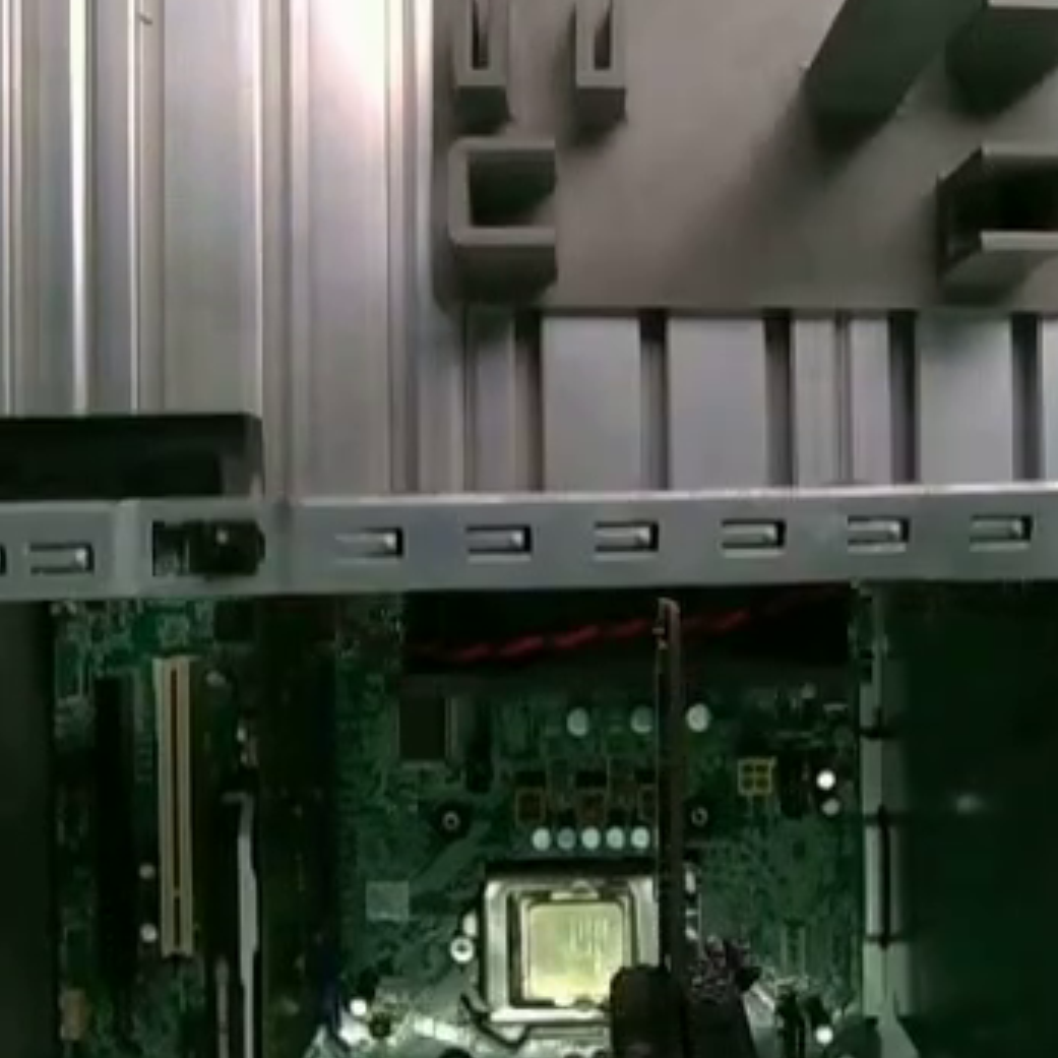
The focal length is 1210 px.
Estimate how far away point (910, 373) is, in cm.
38.6
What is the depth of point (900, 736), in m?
0.36
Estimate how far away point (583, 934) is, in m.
0.36
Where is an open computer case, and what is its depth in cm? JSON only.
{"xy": [541, 538], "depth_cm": 21.0}
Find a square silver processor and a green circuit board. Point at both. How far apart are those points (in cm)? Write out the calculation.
Square silver processor: at (568, 943), depth ≈ 36.1 cm
Green circuit board: at (803, 806), depth ≈ 36.9 cm
Offset in the image plane ≈ 8.2 cm
Depth offset = 36.9 - 36.1 = 0.8 cm
Total distance = √(offset in the image plane² + depth offset²) = √(8.2² + 0.8²) = 8.2 cm
